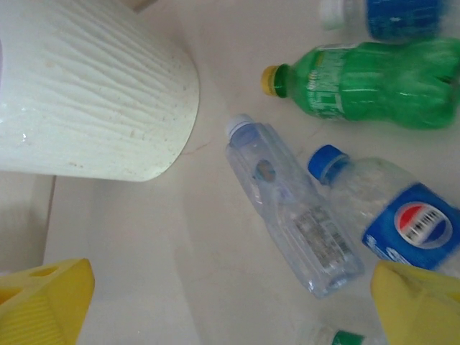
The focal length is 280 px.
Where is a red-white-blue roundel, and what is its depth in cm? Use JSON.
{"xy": [420, 223], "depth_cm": 16.6}
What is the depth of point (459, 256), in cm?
15.3
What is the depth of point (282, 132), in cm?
29.9
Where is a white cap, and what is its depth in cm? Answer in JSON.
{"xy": [331, 18], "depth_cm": 24.1}
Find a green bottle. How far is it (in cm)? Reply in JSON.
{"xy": [405, 84], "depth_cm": 18.0}
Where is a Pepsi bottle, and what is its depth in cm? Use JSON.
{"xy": [399, 219], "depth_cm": 17.2}
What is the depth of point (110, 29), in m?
0.274
